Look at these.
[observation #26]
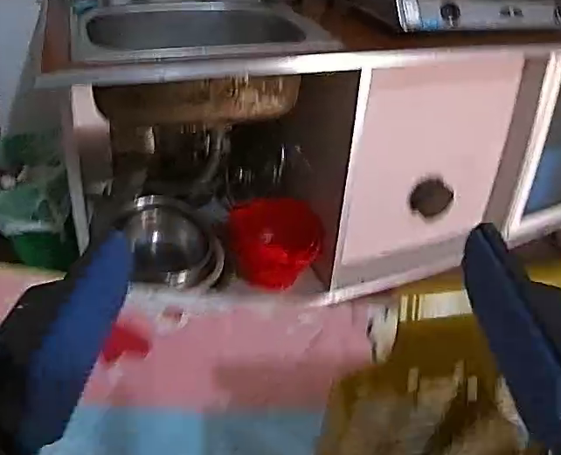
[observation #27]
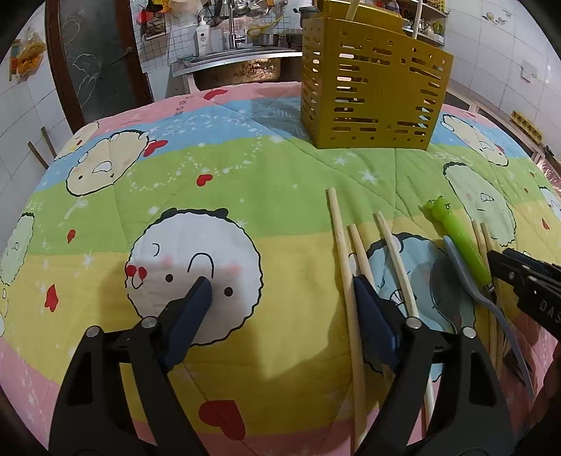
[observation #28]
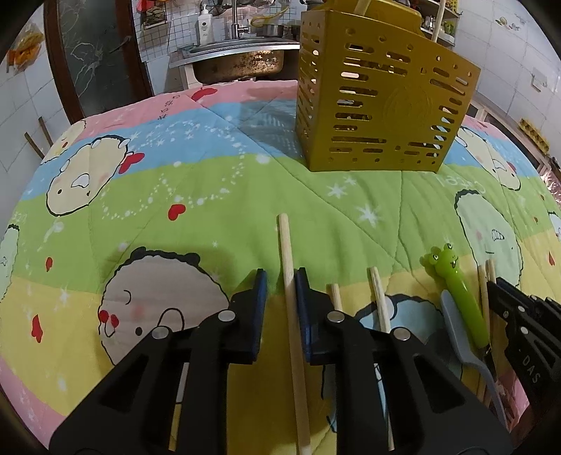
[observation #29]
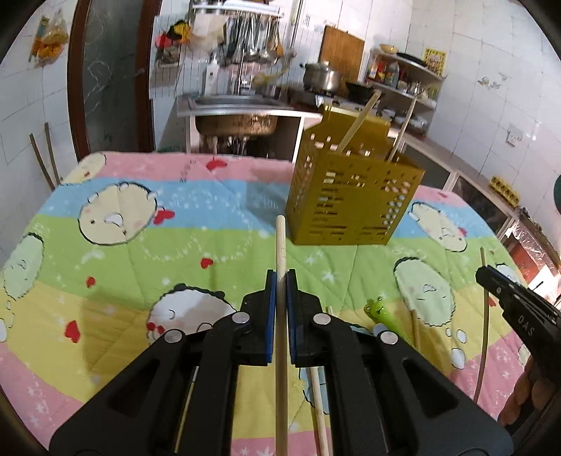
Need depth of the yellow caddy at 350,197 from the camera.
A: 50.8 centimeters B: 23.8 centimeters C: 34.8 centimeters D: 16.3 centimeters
B: 23.8 centimeters
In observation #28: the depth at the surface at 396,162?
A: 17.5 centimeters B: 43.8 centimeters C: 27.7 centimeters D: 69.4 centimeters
A: 17.5 centimeters
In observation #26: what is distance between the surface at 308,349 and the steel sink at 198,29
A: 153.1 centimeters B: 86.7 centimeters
B: 86.7 centimeters
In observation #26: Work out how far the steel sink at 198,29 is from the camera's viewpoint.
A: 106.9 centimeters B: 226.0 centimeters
A: 106.9 centimeters
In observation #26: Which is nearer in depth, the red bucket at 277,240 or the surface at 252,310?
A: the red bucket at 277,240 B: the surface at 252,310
B: the surface at 252,310
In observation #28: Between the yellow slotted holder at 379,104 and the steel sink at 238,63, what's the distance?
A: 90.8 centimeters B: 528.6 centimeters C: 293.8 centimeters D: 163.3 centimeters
A: 90.8 centimeters
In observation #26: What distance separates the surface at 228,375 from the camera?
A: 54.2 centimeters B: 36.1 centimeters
B: 36.1 centimeters
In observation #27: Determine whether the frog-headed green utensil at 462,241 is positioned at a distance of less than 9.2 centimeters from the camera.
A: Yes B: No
B: No
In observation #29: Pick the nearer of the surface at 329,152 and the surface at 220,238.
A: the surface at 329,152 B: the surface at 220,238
A: the surface at 329,152
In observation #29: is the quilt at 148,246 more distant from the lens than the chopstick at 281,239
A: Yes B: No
A: Yes
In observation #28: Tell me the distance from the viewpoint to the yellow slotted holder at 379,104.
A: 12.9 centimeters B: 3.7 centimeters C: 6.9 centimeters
A: 12.9 centimeters
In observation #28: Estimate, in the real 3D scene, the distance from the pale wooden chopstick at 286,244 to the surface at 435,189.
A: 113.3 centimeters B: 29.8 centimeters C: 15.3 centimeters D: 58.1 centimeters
C: 15.3 centimeters
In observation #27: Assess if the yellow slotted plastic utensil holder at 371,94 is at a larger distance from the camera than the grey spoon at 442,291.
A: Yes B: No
A: Yes
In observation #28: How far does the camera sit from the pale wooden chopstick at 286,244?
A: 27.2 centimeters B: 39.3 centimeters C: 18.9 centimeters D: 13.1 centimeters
D: 13.1 centimeters
